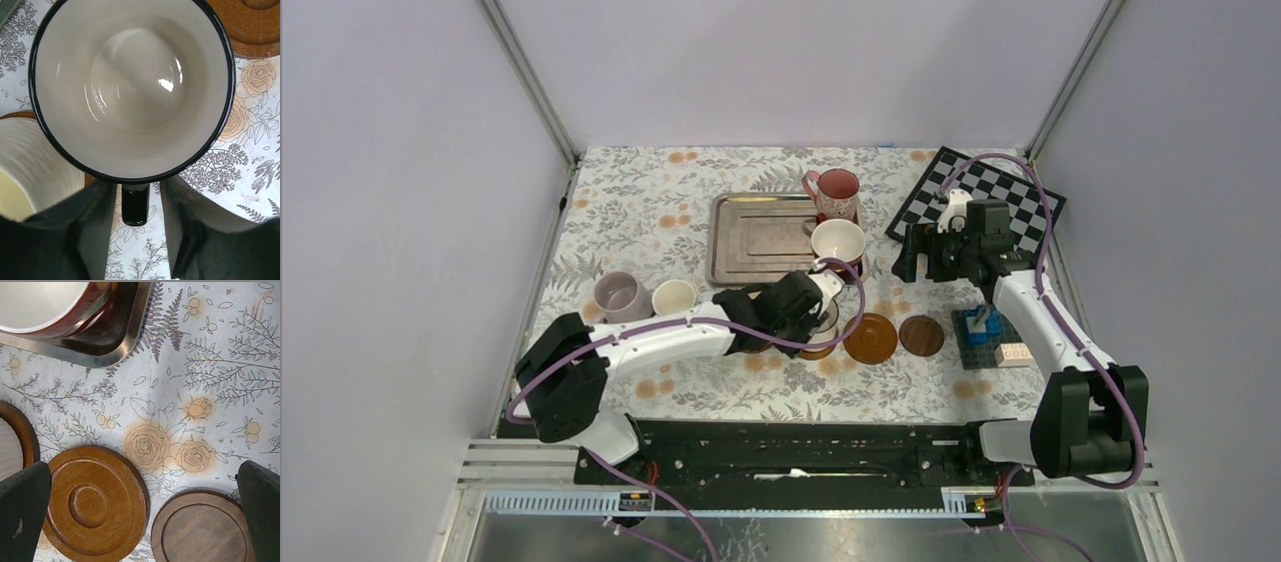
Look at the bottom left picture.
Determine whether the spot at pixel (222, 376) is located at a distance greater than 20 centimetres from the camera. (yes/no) Yes.
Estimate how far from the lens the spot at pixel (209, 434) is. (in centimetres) 26.6 centimetres.
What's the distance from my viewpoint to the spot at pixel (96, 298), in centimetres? 22.2 centimetres.
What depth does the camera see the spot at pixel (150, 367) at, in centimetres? 27.9 centimetres.
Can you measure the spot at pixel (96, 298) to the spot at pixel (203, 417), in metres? 0.121 metres.
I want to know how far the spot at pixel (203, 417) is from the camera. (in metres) 0.267 metres.
